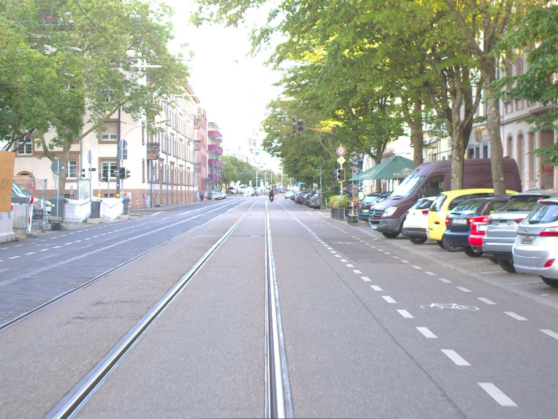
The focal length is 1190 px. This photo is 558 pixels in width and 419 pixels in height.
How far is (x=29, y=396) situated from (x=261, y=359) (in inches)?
97.8

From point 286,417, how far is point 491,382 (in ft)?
8.06

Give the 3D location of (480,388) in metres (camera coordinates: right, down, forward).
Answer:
(1.60, 1.42, 9.52)

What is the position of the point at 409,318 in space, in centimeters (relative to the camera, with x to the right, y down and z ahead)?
(161, 133, 1466)

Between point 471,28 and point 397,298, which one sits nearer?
point 397,298

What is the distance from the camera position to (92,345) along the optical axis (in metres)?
11.9

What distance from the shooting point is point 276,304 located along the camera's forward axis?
16.4 m

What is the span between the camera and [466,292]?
742 inches

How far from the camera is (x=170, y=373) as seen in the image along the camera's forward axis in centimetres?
1008

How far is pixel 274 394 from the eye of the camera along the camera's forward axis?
29.8 feet

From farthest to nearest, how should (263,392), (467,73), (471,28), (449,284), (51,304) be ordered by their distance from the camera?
1. (467,73)
2. (471,28)
3. (449,284)
4. (51,304)
5. (263,392)

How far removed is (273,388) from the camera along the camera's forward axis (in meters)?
9.38

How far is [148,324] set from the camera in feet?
45.4

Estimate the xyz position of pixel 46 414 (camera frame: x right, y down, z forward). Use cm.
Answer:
(-160, 140, 826)

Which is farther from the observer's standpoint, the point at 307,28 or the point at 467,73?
the point at 307,28

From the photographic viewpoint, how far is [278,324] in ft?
45.5

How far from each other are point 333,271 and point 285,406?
14.7 m

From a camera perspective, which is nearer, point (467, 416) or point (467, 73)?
point (467, 416)

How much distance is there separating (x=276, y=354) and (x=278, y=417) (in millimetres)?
3233

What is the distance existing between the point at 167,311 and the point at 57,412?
687 cm

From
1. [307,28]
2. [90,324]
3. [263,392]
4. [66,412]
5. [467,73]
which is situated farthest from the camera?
[307,28]

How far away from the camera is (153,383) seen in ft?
31.1

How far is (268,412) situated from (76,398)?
5.20 ft
